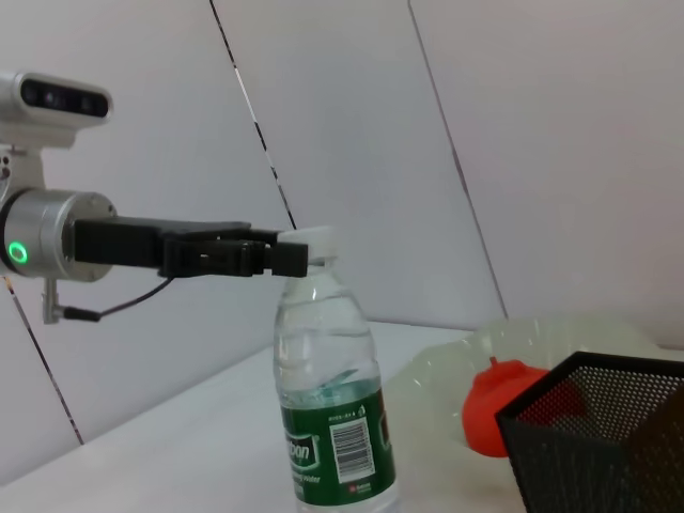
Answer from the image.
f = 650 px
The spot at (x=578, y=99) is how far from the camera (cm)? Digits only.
55.5
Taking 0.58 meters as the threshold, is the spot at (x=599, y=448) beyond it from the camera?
no
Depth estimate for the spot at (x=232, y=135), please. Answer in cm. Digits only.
99.8
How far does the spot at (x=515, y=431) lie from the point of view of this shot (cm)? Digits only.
31.5
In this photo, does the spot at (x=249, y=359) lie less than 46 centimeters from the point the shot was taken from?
no
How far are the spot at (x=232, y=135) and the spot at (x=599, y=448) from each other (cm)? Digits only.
82.1
